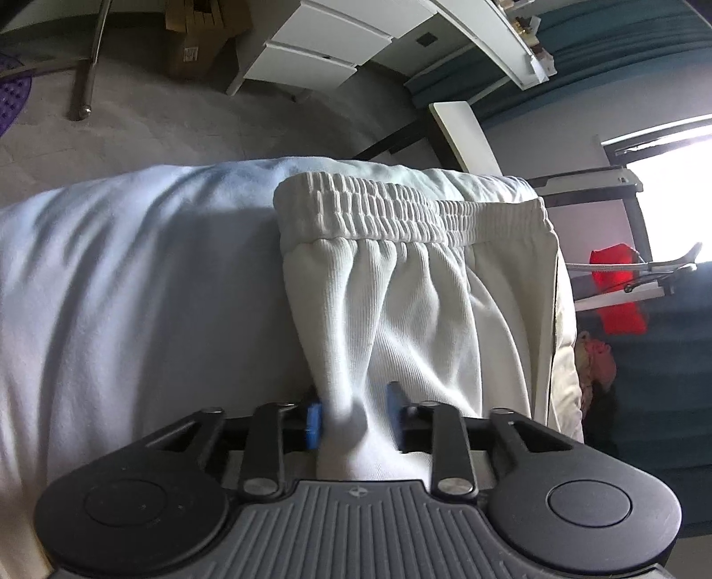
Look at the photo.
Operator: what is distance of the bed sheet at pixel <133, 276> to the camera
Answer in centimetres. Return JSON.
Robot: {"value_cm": 12.8}
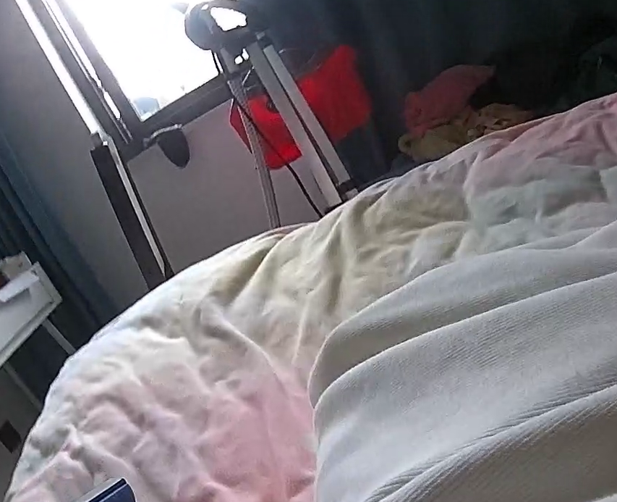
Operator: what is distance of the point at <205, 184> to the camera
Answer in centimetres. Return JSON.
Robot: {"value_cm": 181.3}
